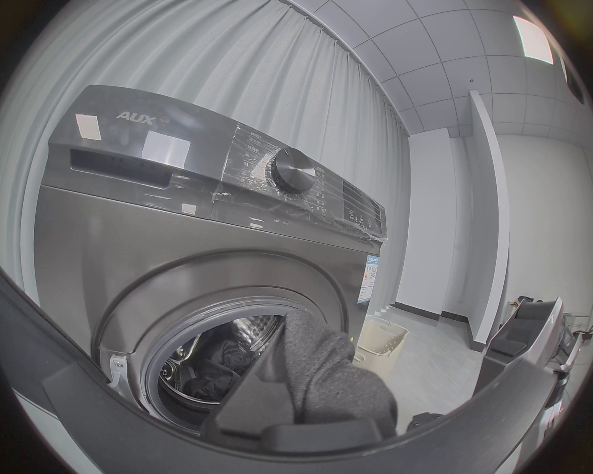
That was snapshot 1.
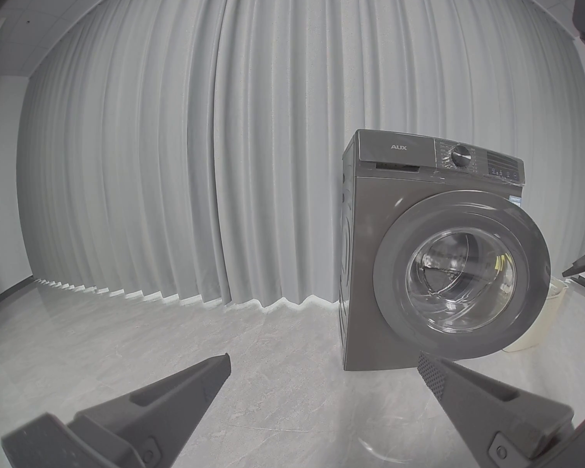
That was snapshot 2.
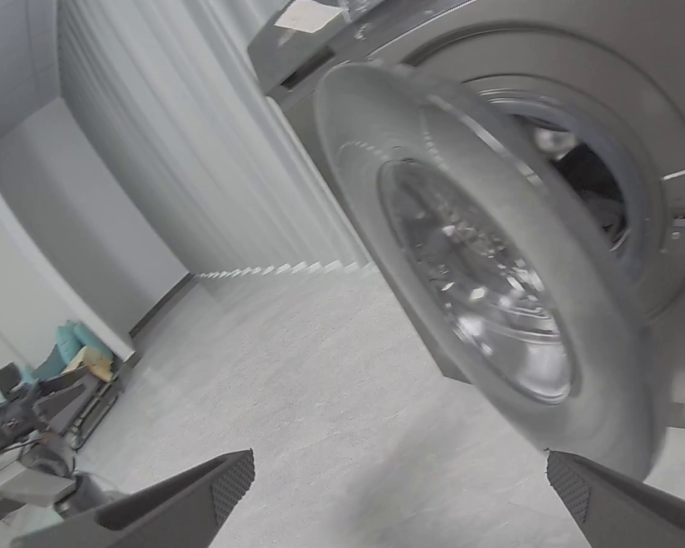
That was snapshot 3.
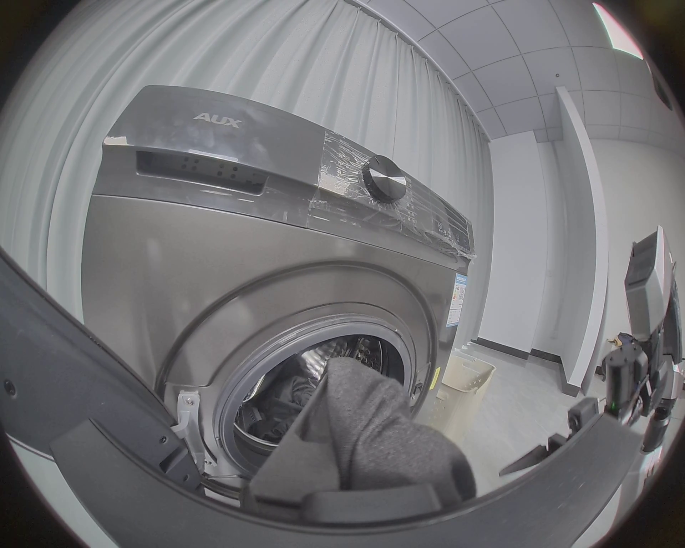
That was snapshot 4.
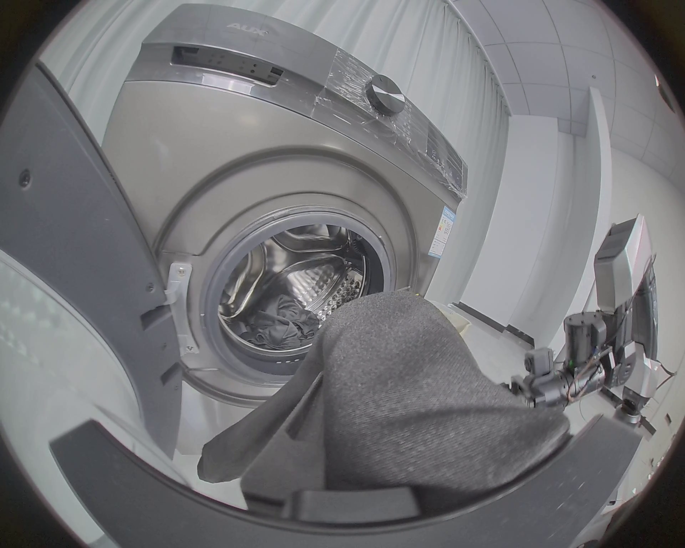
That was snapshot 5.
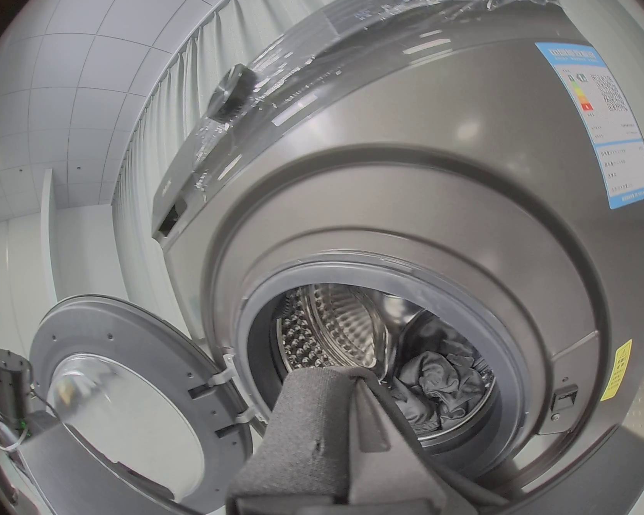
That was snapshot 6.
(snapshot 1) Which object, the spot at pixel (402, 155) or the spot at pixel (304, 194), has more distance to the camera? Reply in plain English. Of the spot at pixel (402, 155) and the spot at pixel (304, 194), the one farther from the camera is the spot at pixel (402, 155).
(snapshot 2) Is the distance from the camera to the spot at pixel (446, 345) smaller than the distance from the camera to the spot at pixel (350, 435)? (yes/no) no
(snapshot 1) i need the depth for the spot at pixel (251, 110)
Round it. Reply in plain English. Along the camera's viewing axis, the spot at pixel (251, 110) is 25 inches out.
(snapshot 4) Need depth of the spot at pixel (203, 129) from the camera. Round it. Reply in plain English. The distance between the camera and the spot at pixel (203, 129) comes out to 4 inches.
